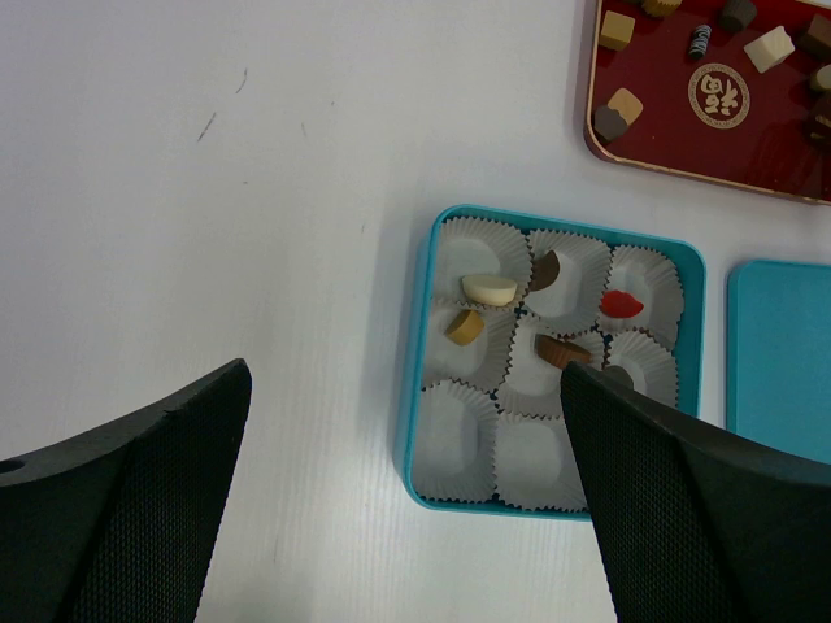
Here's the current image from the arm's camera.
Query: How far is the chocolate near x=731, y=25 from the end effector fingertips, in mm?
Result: 440
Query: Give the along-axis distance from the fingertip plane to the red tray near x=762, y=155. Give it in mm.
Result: 274
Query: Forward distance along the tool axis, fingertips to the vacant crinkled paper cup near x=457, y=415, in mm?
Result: 87
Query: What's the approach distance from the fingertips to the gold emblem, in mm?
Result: 309
